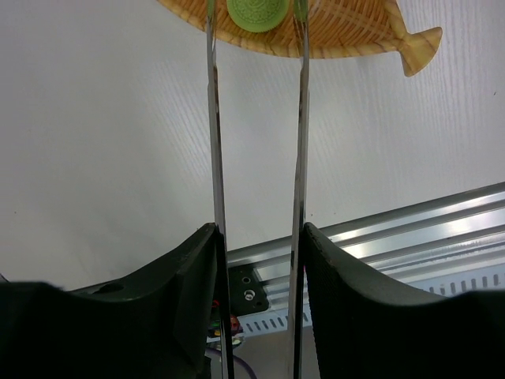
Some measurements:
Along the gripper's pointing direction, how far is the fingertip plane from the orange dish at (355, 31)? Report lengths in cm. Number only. 14.2
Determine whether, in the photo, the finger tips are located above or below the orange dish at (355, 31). Below.
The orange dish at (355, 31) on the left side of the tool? No.
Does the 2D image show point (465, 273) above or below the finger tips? Below.
